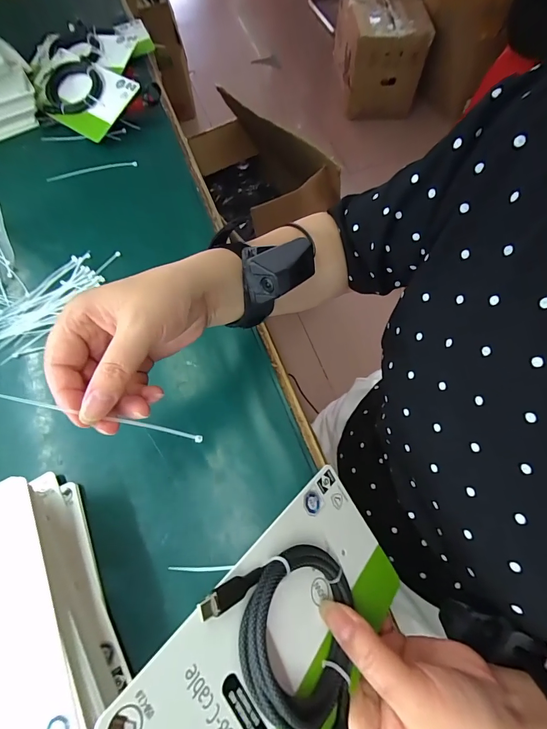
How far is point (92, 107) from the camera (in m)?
0.478
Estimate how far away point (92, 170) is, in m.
0.462
